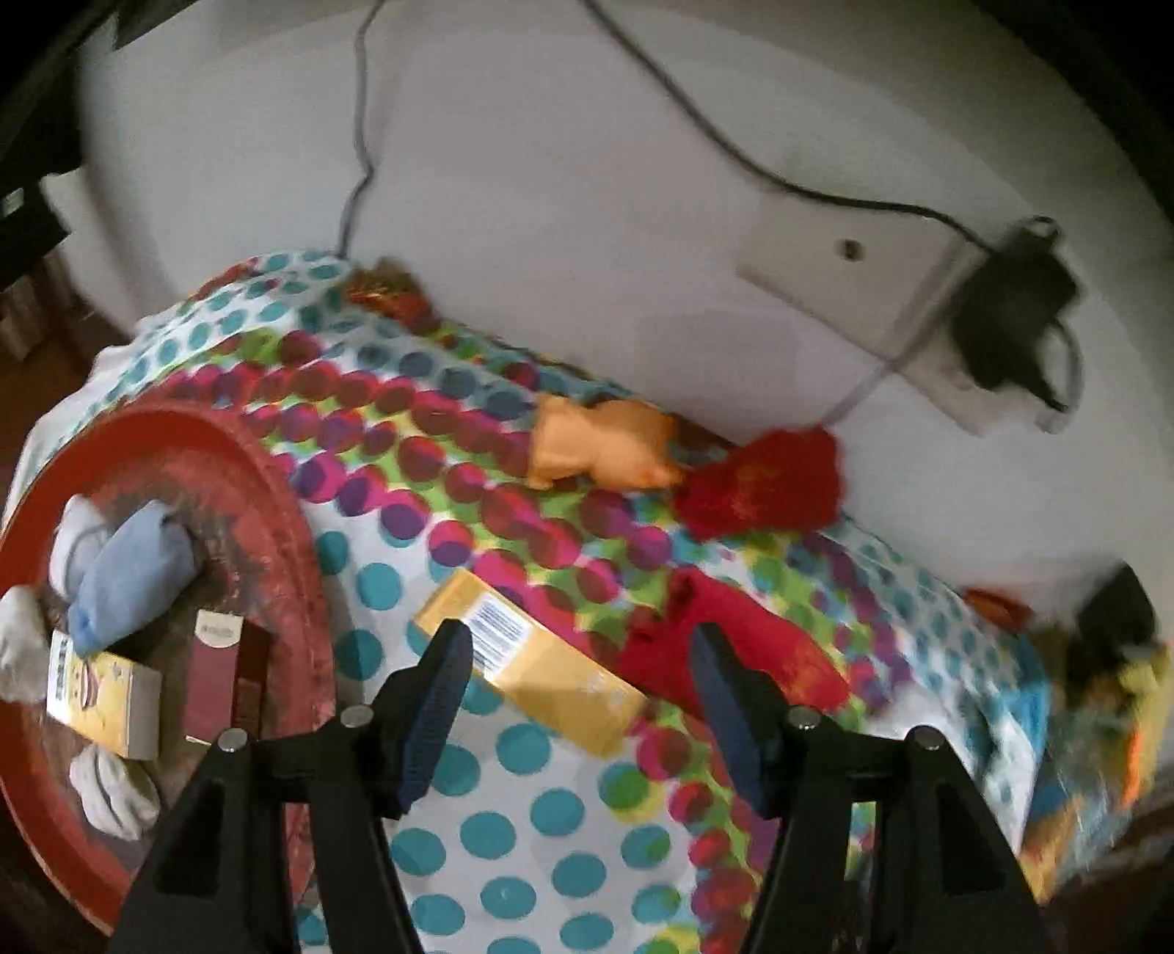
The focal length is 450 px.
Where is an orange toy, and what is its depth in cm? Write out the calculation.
Position in the image: (602, 448)
Opposite edges: (529, 441), (670, 446)
Apparent size = sqrt((670 - 529)^2 + (446 - 441)^2) = 141 px
True size: about 7.5 cm
Distance from the camera = focal length * true size / apparent size = 450 * 7.5 / 141 = 23.9 cm
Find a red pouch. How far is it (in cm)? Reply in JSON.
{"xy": [761, 634], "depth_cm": 17.2}
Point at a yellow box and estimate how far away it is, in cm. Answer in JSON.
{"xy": [536, 660], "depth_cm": 15.7}
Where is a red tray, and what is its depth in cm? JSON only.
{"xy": [294, 506], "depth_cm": 17.9}
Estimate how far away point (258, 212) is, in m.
0.283
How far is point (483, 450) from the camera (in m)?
0.258
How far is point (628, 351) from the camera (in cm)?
27.2
